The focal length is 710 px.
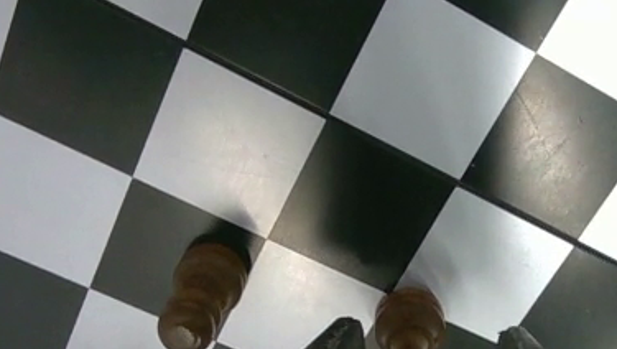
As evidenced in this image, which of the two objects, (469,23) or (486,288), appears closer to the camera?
(469,23)

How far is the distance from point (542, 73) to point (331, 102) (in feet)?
0.144

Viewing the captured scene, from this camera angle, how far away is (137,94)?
6.17 inches

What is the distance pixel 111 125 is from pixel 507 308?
9.7 cm

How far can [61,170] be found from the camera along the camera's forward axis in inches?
6.50

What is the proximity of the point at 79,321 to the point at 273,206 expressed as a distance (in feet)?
0.188

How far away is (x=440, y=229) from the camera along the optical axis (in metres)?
0.159

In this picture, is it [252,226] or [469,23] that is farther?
[252,226]

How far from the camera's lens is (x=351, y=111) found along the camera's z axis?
0.497 ft

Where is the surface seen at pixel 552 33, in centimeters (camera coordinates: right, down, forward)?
(4.9, -2.8, 14.0)

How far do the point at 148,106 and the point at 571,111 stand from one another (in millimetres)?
88

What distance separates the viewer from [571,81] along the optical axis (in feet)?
0.468

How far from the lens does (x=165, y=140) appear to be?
0.524 ft

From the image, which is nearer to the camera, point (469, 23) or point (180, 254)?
point (469, 23)

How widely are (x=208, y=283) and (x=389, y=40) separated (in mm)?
63

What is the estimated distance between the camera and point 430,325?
15.6cm

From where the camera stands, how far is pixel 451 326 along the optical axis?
167 mm

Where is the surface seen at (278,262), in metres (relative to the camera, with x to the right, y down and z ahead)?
(-0.006, 0.020, 0.167)

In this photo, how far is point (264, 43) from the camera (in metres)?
0.149

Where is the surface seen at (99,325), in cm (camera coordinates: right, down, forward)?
(-4.9, 3.6, 17.9)
